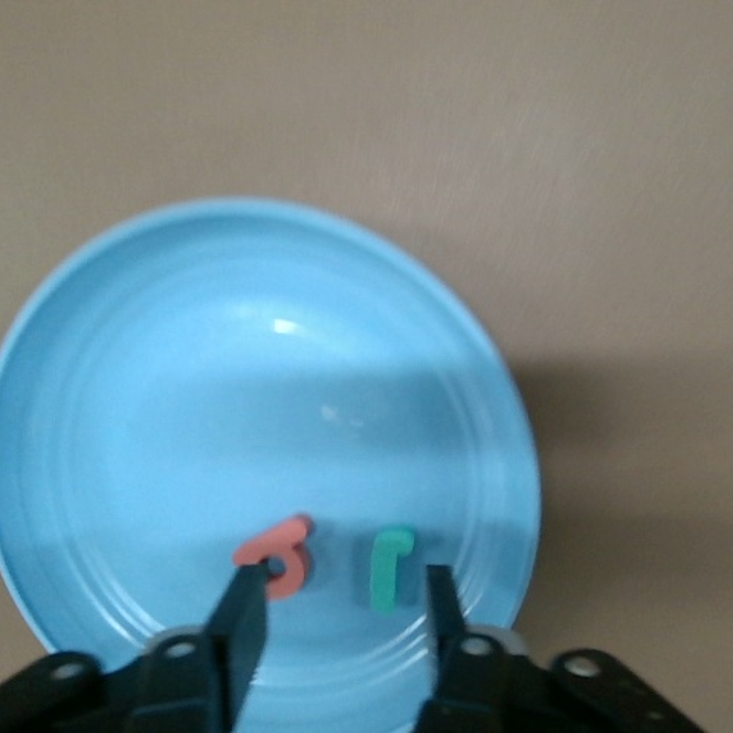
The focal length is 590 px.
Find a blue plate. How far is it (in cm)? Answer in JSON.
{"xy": [238, 365], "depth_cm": 21.0}
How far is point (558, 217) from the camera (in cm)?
19.6
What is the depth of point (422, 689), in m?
0.201
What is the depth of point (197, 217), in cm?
19.4
